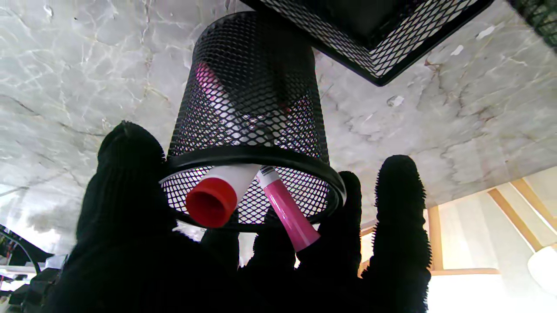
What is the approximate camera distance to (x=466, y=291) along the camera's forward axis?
1.023 ft

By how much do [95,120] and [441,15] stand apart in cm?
25.3

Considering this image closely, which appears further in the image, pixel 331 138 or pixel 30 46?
pixel 331 138

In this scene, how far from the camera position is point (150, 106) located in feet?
0.634

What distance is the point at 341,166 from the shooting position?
281 millimetres

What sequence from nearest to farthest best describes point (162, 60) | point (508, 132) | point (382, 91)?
point (162, 60) → point (382, 91) → point (508, 132)

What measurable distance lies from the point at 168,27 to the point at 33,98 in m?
0.138

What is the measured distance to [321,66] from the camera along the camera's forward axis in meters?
0.161

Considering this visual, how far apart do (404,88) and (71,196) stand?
451 mm

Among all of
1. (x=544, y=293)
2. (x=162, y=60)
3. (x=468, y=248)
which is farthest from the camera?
(x=468, y=248)

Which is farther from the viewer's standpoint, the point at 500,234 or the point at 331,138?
the point at 500,234

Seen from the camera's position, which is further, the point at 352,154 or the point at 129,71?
the point at 352,154

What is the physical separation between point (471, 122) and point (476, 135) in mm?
26

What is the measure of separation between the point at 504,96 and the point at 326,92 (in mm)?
143

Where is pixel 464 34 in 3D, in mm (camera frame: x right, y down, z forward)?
(117, -76, 142)

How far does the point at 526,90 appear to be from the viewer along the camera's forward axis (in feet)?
0.591

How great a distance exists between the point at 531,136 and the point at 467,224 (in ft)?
0.553

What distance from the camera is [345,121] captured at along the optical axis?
0.210m

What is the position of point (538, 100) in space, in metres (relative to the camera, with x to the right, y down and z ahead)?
(0.216, -0.048, 0.188)

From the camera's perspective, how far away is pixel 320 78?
0.557 ft

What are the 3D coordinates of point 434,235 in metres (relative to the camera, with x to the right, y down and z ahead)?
(0.262, 0.122, 0.381)

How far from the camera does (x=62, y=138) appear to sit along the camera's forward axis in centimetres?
22.9

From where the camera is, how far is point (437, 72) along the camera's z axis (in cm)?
16.5
